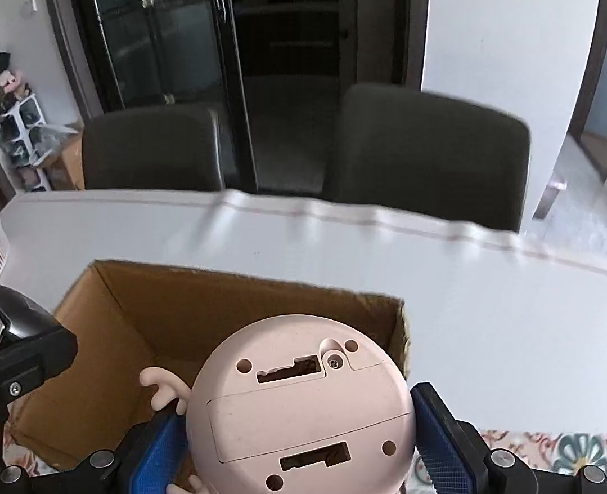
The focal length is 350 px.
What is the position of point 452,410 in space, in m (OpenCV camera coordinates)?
(0.145, 0.152, 0.283)

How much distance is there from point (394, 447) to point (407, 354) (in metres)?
0.093

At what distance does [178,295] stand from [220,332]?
4.6cm

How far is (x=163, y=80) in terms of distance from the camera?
1.401m

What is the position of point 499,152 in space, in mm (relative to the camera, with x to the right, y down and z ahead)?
(352, -182, 543)

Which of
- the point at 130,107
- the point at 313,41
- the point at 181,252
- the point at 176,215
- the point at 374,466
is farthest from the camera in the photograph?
the point at 313,41

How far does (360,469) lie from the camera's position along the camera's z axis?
76mm

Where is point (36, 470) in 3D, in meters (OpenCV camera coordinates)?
(-0.299, 0.230, 0.236)

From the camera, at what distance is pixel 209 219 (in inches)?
19.57

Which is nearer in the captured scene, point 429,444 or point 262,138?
point 429,444

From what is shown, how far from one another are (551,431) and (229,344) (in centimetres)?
35.2

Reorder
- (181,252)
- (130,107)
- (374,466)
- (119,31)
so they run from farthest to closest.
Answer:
(130,107) > (119,31) > (181,252) > (374,466)

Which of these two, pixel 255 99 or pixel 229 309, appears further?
pixel 255 99

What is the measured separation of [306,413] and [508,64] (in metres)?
1.297

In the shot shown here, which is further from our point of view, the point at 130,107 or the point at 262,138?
the point at 262,138

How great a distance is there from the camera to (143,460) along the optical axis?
0.215 feet

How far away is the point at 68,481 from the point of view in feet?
0.171

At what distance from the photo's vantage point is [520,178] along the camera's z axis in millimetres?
543

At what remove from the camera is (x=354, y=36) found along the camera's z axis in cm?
123.5

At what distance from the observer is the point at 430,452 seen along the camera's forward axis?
8.2cm

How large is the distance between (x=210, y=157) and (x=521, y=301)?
0.519 m

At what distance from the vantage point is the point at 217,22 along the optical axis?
113.8 centimetres

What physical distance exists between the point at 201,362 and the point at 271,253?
179mm
